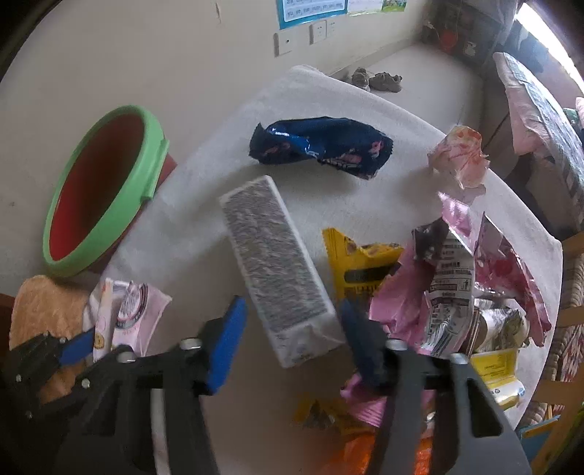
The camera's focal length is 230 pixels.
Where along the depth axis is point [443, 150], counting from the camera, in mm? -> 167 mm
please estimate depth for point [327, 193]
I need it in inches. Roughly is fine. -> 7 in
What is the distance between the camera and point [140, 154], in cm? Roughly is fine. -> 17 cm
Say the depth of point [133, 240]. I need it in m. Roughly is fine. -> 0.18 m
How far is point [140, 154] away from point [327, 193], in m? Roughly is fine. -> 0.19 m
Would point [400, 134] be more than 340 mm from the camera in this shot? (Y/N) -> N
